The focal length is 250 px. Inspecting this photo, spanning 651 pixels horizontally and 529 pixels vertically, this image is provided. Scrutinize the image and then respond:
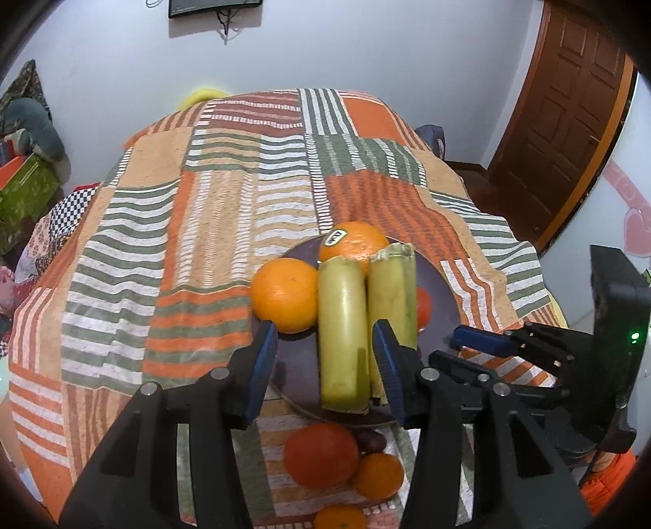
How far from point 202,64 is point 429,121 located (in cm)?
137.6

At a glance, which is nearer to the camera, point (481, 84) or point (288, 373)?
point (288, 373)

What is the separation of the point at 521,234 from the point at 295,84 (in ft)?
5.79

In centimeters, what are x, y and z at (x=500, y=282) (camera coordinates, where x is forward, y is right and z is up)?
(25.3, 21.3, -2.4)

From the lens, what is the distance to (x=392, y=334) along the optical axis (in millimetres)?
100

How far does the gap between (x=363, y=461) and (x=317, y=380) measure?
0.08 meters

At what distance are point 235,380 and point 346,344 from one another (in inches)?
3.84

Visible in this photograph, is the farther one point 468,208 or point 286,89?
point 286,89

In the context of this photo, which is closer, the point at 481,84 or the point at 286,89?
the point at 286,89

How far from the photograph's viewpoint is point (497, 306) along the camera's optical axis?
9.73 inches

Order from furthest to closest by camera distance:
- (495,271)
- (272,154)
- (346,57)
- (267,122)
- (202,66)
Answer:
(346,57) > (202,66) > (267,122) > (272,154) > (495,271)

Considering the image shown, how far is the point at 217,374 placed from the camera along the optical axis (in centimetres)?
7.3

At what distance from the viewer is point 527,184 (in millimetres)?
1401

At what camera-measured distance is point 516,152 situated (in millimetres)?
1415

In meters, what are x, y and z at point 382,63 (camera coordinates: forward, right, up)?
(0.988, 0.294, 1.049)

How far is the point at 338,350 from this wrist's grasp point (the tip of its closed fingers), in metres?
0.04

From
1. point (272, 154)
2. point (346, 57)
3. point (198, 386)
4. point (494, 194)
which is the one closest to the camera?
point (198, 386)

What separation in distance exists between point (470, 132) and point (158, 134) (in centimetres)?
200.0

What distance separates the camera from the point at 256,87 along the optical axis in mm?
939

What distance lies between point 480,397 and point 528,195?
210.0 cm

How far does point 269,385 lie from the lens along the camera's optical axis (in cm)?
17.4

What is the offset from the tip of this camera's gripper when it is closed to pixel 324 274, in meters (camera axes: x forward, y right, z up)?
(0.050, -0.001, 0.027)

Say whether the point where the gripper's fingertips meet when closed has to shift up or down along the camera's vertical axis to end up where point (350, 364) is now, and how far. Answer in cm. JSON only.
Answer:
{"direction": "down", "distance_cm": 3.2}

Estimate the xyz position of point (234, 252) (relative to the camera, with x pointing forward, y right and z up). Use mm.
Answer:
(263, -102, 12)

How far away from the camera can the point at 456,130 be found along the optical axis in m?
1.48

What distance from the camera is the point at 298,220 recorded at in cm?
29.8

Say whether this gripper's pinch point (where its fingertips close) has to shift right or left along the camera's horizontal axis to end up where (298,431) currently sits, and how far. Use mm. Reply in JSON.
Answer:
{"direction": "left", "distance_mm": 19}
